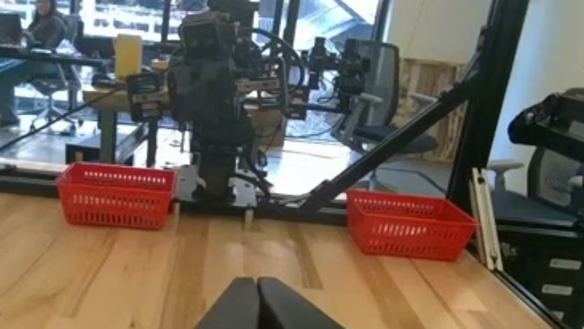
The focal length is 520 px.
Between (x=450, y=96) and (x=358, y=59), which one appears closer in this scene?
(x=450, y=96)

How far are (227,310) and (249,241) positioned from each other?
59.2 centimetres

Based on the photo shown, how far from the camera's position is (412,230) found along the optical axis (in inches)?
27.41

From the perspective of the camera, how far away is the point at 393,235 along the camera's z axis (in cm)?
69.4

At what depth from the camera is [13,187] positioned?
712 mm

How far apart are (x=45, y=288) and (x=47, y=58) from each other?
3520mm

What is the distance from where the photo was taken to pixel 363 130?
3079 millimetres

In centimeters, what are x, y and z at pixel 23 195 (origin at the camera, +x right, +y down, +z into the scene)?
(-39.6, 4.4, 71.3)

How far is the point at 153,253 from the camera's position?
0.589 meters

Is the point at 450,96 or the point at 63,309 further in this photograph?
the point at 450,96

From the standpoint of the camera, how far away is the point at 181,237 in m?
0.653

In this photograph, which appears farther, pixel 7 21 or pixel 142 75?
pixel 7 21

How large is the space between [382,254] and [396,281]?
8.2cm

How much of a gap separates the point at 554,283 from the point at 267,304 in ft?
2.803

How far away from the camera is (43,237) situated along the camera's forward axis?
1.923 ft

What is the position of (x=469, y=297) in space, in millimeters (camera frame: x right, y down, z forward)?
(199, 152, 608)

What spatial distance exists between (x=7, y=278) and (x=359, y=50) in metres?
2.440

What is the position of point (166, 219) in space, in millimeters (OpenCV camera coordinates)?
(-175, 77, 702)

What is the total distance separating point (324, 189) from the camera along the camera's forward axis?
0.777 metres

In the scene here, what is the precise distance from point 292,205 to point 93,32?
3540 millimetres

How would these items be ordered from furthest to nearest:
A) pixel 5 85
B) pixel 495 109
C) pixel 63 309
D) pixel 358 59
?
1. pixel 5 85
2. pixel 358 59
3. pixel 495 109
4. pixel 63 309

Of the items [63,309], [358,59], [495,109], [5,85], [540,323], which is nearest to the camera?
[63,309]

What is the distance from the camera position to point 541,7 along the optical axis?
4.230 meters
